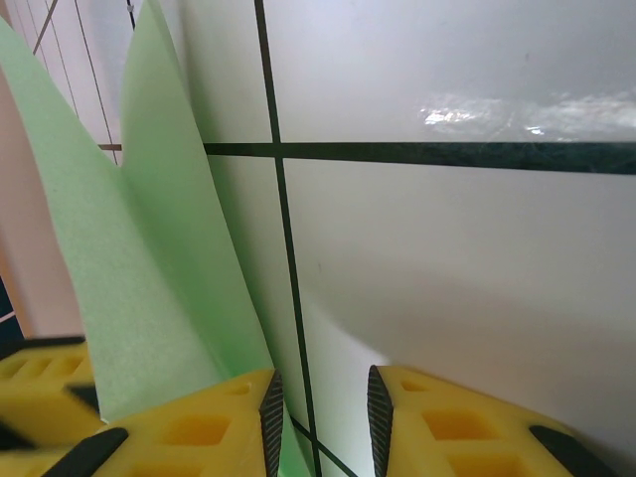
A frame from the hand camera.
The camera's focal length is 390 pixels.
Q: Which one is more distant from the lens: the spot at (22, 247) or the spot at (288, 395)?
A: the spot at (22, 247)
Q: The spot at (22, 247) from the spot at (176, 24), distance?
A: 628 mm
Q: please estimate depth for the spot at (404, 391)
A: 75 mm
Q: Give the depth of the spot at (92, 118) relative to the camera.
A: 281 mm
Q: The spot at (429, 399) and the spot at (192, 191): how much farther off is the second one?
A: 55 mm
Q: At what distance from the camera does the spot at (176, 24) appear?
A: 133 mm
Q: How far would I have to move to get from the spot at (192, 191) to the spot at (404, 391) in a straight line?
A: 89 mm
